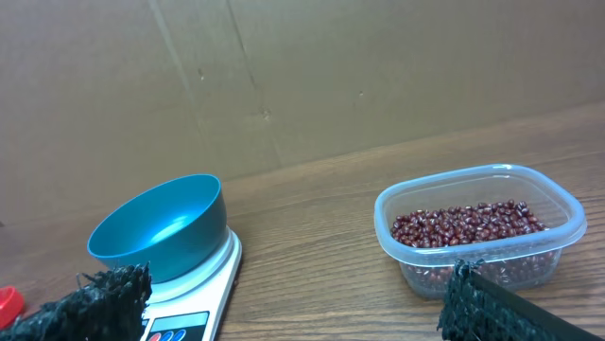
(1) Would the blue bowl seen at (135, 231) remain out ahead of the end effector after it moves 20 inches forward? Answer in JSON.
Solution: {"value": false}
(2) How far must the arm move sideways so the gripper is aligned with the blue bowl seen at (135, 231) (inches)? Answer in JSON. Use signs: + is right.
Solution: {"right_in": -9.1}
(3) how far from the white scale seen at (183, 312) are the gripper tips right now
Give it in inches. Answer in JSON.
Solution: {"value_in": 11.4}
